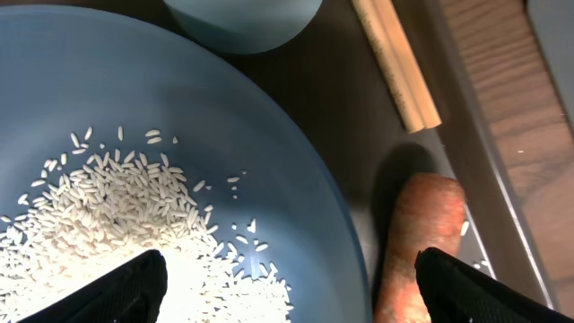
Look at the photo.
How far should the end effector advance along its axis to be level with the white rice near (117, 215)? 3.6 centimetres
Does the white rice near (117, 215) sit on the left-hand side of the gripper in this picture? Yes
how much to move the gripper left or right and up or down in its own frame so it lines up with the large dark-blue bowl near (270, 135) 0.5 centimetres left, 3.7 centimetres up
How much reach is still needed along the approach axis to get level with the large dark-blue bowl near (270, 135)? 2.1 centimetres
